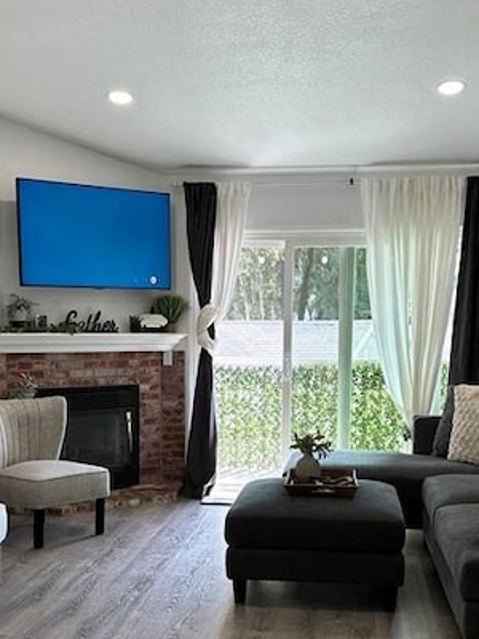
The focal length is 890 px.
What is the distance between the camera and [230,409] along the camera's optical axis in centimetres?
701

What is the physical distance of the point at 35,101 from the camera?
5.99 metres

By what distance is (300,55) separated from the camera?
5.22 m

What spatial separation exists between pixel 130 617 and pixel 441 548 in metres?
1.44

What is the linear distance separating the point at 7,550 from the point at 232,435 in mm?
2375

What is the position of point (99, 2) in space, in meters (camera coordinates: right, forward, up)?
(-0.72, 4.75, 1.60)

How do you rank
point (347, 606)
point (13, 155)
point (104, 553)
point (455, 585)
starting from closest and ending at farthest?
point (455, 585) < point (347, 606) < point (104, 553) < point (13, 155)

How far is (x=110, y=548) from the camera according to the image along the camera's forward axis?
202 inches

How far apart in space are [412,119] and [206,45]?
1587 mm

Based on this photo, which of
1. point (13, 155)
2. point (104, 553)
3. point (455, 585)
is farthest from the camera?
point (13, 155)

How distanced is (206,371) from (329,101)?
219 cm

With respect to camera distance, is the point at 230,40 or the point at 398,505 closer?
the point at 398,505

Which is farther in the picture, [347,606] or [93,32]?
[93,32]

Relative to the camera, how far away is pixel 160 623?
3819 millimetres

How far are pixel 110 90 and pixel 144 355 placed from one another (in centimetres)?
196

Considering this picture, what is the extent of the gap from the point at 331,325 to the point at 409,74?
213cm

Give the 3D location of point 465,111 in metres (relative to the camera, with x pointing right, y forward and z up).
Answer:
(1.43, 5.88, 1.30)

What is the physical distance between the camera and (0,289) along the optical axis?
6.34 metres

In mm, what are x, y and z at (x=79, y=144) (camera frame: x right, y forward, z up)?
(-1164, 6591, 1245)

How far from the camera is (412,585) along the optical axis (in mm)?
4435

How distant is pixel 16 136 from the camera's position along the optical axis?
252 inches

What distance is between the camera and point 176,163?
6.87m

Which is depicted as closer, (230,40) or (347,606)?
(347,606)
